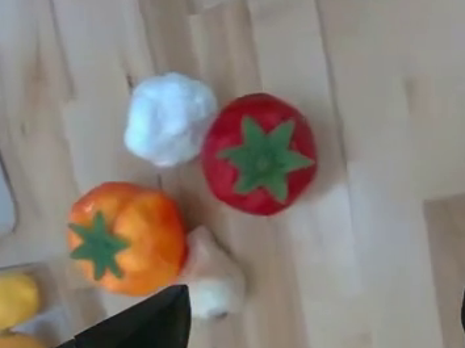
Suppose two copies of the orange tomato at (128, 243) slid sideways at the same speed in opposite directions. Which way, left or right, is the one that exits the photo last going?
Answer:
right
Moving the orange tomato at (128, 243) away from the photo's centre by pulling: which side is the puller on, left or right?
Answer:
left
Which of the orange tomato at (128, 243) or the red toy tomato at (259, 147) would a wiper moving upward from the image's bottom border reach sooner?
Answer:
the orange tomato
